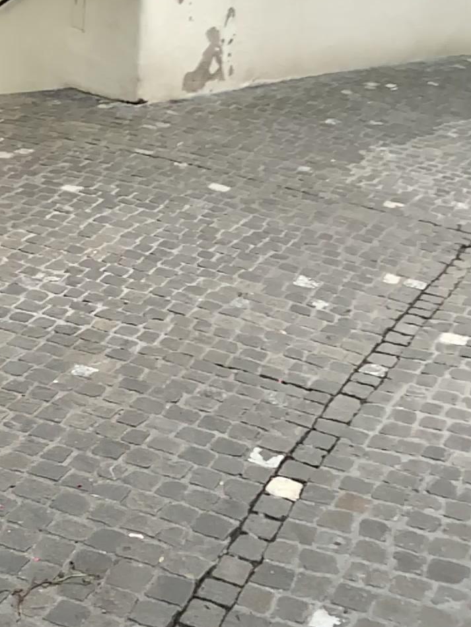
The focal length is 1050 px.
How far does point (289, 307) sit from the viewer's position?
4450 mm

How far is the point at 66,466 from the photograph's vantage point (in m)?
3.05

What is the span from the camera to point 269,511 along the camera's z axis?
2984mm

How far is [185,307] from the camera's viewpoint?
431 cm

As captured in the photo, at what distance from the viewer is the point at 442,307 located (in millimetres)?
4612
